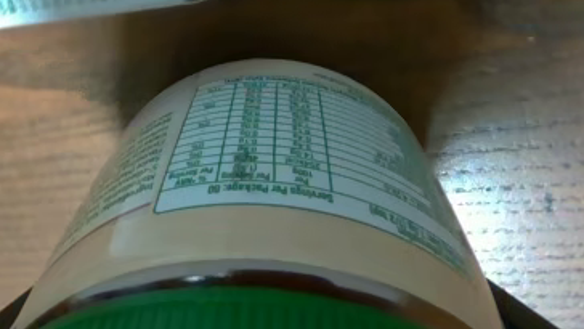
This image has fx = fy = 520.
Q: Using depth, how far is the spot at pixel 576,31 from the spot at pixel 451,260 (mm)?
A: 52
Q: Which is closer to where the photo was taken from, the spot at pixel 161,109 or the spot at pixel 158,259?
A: spot at pixel 158,259
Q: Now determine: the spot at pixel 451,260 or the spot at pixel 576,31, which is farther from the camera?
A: spot at pixel 576,31
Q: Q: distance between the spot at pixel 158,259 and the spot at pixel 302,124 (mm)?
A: 31
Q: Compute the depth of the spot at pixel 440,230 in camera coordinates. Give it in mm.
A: 77
